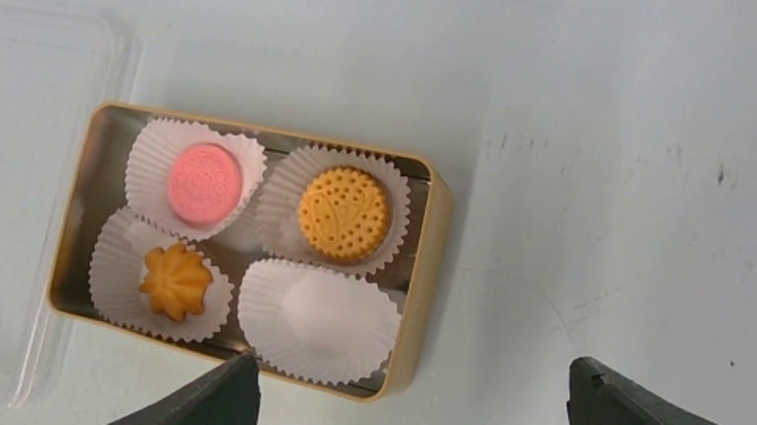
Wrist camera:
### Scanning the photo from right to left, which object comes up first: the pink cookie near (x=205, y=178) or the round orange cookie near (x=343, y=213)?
the round orange cookie

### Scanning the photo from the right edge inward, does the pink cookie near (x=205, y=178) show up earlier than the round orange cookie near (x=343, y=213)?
no

